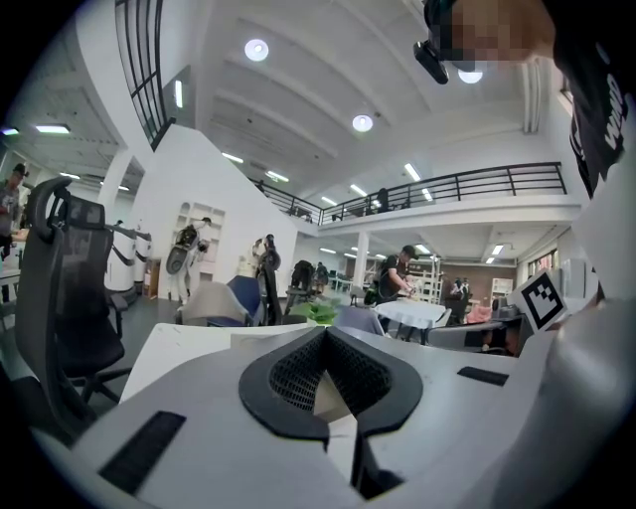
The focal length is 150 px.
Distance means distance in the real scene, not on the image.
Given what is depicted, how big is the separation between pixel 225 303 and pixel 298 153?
6674 mm

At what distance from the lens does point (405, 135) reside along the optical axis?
3.61m

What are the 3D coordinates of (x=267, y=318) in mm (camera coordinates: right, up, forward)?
(-436, -527, 1122)

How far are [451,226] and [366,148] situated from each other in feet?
13.12

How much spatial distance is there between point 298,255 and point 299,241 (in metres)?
0.64

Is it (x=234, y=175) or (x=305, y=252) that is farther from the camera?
(x=305, y=252)

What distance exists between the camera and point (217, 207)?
2.70 meters

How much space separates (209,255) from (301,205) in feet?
13.48

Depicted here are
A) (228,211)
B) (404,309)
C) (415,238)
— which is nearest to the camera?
(404,309)

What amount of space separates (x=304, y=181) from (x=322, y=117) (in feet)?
11.72

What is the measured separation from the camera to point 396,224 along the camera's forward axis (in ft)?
11.54

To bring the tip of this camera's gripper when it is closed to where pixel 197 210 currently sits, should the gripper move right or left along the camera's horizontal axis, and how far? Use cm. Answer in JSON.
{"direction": "left", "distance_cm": 249.8}

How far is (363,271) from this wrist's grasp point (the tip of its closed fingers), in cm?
414.8

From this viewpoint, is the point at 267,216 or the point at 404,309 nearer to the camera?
the point at 404,309

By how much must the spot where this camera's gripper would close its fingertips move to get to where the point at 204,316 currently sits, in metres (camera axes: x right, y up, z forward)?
(-0.847, -0.398, 0.756)

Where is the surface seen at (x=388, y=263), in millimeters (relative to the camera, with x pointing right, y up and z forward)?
(953, -150, 2057)

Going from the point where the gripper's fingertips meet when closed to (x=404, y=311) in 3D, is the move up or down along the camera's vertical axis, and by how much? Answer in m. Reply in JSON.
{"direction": "down", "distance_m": 0.538}

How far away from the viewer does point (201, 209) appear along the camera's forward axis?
2.49m

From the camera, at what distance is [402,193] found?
3.73m

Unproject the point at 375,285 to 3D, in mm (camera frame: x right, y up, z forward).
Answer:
(831, -504, 2243)

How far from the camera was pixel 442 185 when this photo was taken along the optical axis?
9.355ft

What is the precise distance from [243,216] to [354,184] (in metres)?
5.29

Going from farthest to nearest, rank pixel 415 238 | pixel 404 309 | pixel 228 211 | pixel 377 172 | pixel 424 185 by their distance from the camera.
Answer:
pixel 377 172 → pixel 415 238 → pixel 424 185 → pixel 228 211 → pixel 404 309

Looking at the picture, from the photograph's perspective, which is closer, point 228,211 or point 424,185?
point 228,211

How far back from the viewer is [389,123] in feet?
12.27

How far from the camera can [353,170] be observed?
528.9cm

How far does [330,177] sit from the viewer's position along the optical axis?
615.9 centimetres
